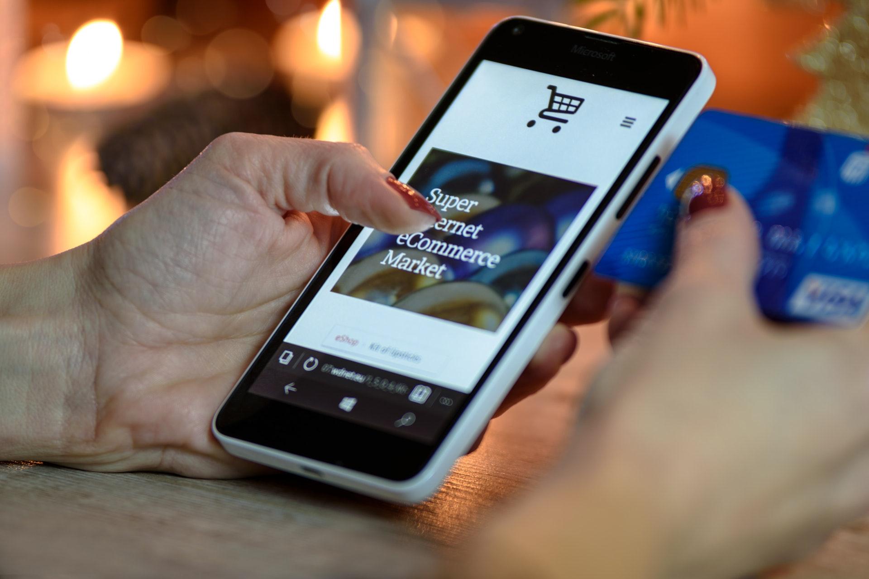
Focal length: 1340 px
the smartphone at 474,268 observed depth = 31.3 cm.
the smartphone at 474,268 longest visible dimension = 13.0 cm.
